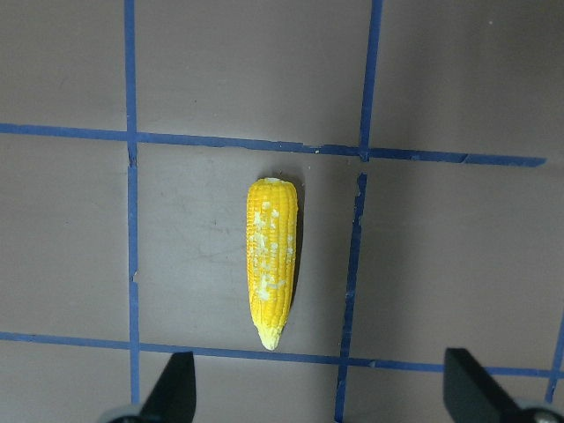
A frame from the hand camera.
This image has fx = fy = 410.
**Question:** Ignoring left-right and up-down, how far ahead of the fingers along the gripper's axis is the corn at 273,198? Reply in plain English.
**Answer:** It's 27.6 centimetres.

**Question:** Is the closest approach of the TCP's axis to the corn at 273,198 within 3 centimetres? (Y/N)
**Answer:** N

